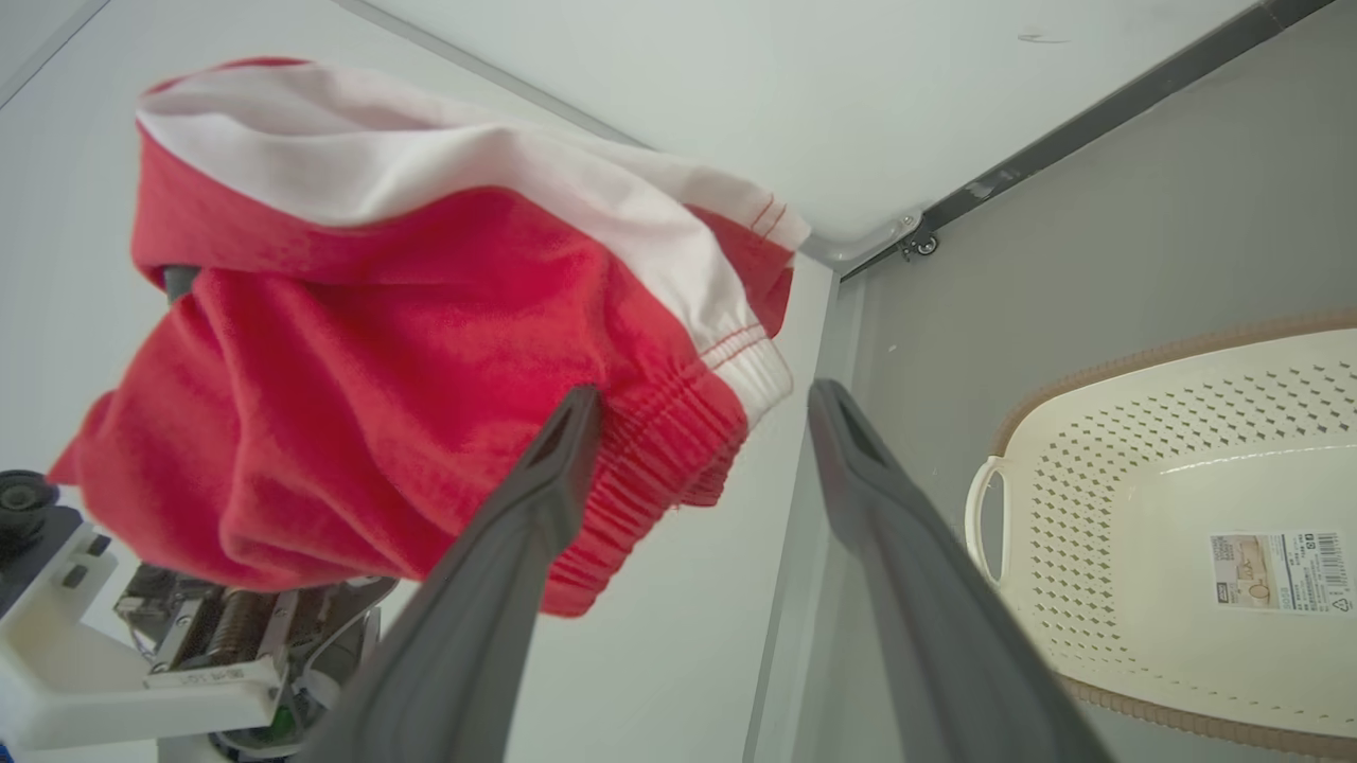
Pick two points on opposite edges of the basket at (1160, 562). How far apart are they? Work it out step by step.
True size ≈ 25.6 cm
Endpoints: (1160, 350), (1160, 722)
Size in pixels = 722 - 350 = 372 px
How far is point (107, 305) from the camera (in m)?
0.617
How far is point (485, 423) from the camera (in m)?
0.126
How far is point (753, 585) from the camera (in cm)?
90.9
